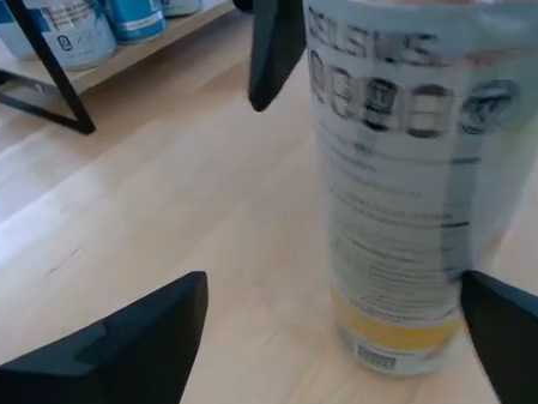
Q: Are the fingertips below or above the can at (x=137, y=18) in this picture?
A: In the picture, the fingertips are below the can at (x=137, y=18).
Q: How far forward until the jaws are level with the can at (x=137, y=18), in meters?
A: Approx. 0.281 meters.
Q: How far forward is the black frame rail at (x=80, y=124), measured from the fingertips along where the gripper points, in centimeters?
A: Still 23.7 centimeters.
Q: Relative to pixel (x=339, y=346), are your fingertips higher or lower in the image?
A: In the image, the fingertips appear higher than pixel (x=339, y=346).
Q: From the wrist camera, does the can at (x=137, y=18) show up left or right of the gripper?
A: The can at (x=137, y=18)? left.
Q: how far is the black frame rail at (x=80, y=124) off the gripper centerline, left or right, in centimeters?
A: Close to 19.1 centimeters to the left.
